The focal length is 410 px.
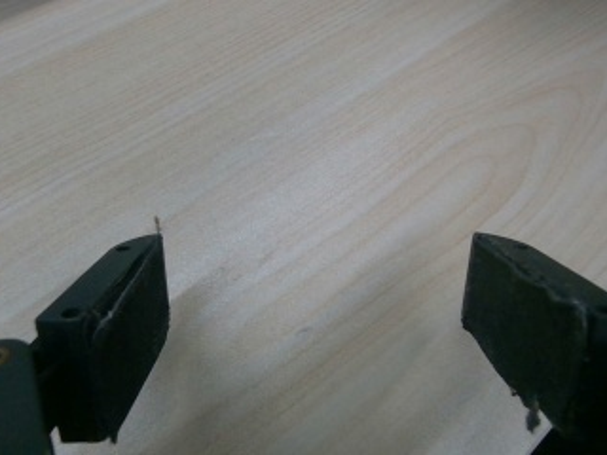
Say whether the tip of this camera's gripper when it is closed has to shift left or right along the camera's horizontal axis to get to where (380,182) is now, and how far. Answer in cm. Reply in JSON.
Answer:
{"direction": "right", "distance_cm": 2.0}

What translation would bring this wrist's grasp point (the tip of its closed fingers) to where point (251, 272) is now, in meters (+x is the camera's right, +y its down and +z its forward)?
(-0.019, 0.005, 0.005)

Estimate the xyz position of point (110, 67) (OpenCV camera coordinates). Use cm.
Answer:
(-6.9, -5.7, 14.3)

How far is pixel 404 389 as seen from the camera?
10.9 centimetres

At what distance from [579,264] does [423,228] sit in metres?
0.048

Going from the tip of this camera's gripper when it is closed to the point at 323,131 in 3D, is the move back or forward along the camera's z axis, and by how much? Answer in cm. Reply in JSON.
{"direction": "forward", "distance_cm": 2.6}

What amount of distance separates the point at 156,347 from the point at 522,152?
130 millimetres

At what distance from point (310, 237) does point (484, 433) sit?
0.069 meters

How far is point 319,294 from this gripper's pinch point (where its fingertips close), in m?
0.012

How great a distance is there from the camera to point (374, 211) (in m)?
0.129

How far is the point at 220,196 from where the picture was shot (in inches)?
5.00

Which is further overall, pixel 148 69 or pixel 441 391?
pixel 148 69

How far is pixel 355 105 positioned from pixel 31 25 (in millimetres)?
124

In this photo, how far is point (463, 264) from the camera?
125 millimetres

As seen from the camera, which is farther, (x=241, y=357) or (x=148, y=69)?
(x=148, y=69)

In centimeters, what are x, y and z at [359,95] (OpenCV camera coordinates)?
(2.0, -4.7, 14.7)

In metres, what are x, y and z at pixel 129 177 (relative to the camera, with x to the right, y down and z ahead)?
(-0.055, -0.016, 0.127)

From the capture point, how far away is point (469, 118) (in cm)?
14.6

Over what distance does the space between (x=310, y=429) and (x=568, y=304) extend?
67mm

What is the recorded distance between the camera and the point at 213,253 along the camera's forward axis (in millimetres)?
120

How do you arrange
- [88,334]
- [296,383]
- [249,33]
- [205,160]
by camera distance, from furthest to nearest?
[249,33], [205,160], [296,383], [88,334]

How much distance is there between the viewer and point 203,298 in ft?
0.374

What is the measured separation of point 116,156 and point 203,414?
8.3cm

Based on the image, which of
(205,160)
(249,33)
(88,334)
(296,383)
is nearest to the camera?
(88,334)

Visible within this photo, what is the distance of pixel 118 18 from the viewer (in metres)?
0.153

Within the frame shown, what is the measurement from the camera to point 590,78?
15.8 cm

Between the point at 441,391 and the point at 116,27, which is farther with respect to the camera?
the point at 116,27
